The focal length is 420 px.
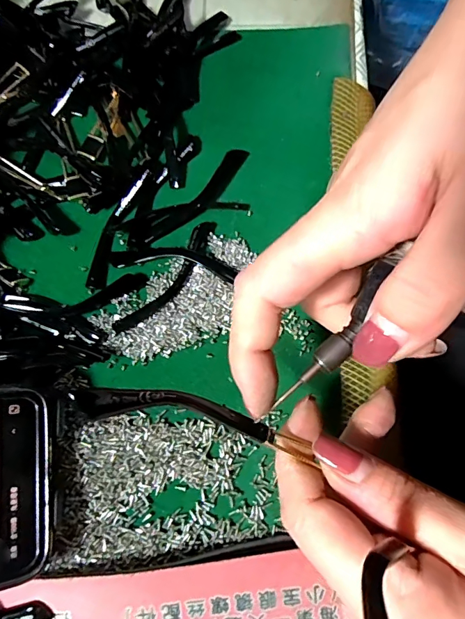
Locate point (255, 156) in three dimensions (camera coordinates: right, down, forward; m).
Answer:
(0.013, -0.086, 0.236)

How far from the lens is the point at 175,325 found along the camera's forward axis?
0.697 ft

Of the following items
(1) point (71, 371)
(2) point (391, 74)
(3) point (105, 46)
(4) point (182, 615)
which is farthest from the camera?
(2) point (391, 74)

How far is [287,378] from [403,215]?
0.112m

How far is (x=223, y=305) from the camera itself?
21.5cm

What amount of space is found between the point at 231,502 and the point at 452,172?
0.164 meters

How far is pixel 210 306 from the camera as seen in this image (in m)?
0.214

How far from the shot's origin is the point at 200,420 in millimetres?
205

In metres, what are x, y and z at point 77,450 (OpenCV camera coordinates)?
(-0.072, 0.066, 0.196)

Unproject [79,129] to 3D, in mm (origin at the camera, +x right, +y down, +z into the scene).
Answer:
(-89, -105, 244)

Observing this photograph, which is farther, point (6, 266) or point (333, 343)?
point (6, 266)

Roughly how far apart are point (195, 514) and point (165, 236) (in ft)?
0.457

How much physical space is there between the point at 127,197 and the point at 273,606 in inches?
8.18

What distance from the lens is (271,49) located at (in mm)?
252

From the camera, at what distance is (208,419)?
0.205 metres

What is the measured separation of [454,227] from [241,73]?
7.56 inches

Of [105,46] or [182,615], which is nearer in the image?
[182,615]

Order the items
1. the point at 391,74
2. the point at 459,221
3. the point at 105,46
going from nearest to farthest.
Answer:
the point at 459,221 < the point at 105,46 < the point at 391,74

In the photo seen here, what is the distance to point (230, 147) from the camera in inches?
9.35

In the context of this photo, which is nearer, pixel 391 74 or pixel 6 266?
pixel 6 266

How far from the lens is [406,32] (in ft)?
1.171

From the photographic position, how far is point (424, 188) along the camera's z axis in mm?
113
